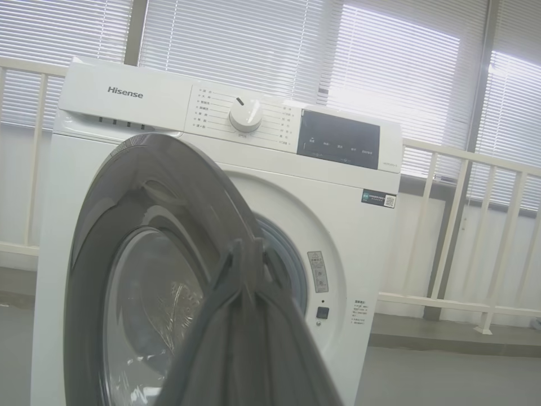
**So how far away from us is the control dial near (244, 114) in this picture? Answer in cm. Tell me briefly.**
From where the picture was taken, the control dial near (244, 114) is about 45.7cm away.

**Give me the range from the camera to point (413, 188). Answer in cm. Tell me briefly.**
The camera sees point (413, 188) at a depth of 155.3cm.

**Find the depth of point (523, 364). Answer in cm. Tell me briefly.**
From the lens, point (523, 364) is about 138.1cm away.

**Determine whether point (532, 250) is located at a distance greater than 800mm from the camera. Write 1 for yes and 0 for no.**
1

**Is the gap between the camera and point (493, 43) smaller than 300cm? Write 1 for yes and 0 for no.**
1

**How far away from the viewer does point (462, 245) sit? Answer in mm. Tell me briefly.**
In this image, the depth of point (462, 245) is roughly 1605mm.

